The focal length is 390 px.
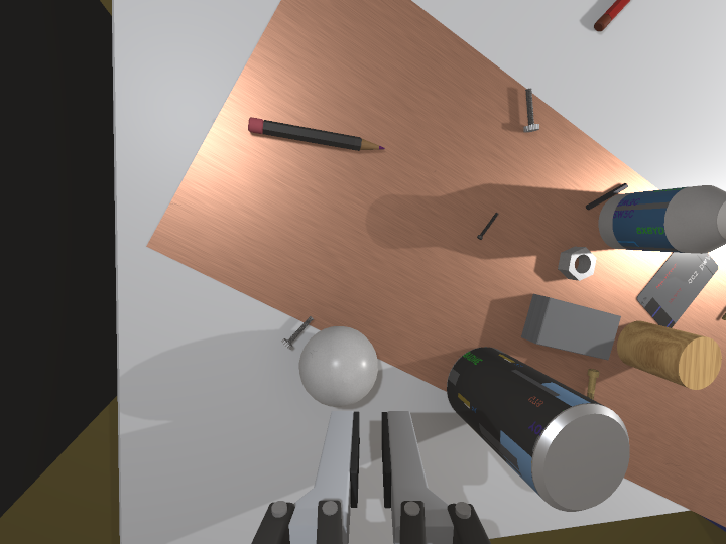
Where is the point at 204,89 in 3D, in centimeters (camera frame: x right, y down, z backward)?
(-11.0, -12.7, -27.1)

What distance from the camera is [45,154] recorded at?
437 millimetres

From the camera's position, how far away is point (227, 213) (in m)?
0.28

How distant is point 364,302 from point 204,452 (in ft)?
0.55

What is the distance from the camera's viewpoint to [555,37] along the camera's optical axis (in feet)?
1.06

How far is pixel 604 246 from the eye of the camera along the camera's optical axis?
0.36m

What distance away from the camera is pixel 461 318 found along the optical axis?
0.33m

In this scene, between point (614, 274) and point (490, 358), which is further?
point (614, 274)

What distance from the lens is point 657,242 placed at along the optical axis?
0.30m

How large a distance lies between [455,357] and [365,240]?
0.13 metres

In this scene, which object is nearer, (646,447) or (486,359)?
(486,359)

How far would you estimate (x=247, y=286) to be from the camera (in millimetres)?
291

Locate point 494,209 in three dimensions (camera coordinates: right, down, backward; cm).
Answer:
(11.0, -5.3, -32.8)

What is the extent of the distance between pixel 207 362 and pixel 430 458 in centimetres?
20.4

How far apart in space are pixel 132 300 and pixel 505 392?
0.27 m

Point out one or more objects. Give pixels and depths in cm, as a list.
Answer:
- can [540,428]: 22.3 cm
- nut [583,263]: 34.7 cm
- block [570,326]: 33.0 cm
- pencil [310,135]: 28.0 cm
- bolt [296,333]: 29.6 cm
- ball [338,366]: 25.5 cm

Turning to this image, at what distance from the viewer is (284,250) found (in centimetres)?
29.4

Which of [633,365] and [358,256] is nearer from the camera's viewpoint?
[358,256]
